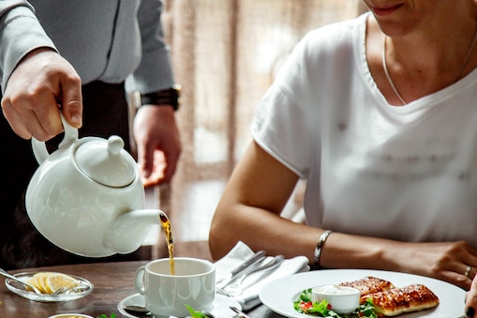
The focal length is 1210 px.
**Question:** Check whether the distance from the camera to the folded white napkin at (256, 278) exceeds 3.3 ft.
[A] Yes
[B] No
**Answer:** [A] Yes

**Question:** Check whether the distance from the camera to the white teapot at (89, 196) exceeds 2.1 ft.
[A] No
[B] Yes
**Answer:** [B] Yes

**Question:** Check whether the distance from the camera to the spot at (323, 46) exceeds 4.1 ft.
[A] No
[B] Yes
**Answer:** [B] Yes

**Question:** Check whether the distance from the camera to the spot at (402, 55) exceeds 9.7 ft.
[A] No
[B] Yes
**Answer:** [A] No

